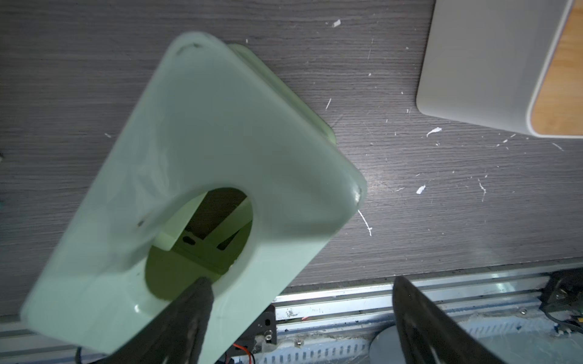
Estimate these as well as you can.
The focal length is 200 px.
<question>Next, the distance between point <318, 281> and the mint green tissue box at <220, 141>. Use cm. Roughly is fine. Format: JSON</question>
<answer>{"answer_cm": 22}</answer>
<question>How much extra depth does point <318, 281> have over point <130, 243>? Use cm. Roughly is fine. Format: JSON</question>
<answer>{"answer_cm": 15}</answer>
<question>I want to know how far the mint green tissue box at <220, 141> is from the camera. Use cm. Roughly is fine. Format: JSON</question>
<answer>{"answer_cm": 8}</answer>
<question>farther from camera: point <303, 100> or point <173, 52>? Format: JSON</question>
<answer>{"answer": "point <303, 100>"}</answer>
